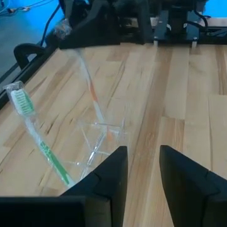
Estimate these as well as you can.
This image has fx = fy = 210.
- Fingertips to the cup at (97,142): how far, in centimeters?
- Approx. 26.8 cm
